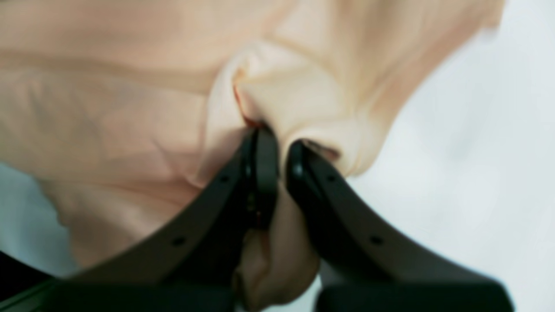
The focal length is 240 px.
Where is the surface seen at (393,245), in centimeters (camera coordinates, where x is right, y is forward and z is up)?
(2.8, 5.8, -2.2)

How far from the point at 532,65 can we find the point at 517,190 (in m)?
0.10

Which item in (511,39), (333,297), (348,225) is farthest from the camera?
(511,39)

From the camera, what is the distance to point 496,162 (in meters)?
0.20

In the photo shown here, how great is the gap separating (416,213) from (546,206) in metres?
0.11

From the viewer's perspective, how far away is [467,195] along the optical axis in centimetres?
20.0

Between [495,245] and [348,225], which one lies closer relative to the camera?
[348,225]

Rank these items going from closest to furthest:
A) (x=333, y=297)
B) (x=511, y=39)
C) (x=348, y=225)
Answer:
(x=333, y=297), (x=348, y=225), (x=511, y=39)

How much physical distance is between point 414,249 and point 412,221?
0.17 meters

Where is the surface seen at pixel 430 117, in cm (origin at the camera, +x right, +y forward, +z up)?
(12.4, 19.3, 3.2)

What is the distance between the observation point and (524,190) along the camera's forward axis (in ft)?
0.64

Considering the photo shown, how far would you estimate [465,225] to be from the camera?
20.2 centimetres

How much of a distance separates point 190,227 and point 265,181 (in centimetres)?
3.5

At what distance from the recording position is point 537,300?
0.650 feet

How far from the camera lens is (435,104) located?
192 mm

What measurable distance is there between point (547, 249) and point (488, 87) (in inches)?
5.77

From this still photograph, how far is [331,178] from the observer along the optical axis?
0.09 m

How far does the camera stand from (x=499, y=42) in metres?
0.19

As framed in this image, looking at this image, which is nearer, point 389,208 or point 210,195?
point 210,195

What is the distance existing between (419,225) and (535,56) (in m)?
0.17

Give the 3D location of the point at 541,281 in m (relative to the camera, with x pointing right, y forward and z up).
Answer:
(0.225, 0.197, -0.107)

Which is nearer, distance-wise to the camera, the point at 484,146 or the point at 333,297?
the point at 333,297

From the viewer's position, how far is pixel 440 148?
197mm
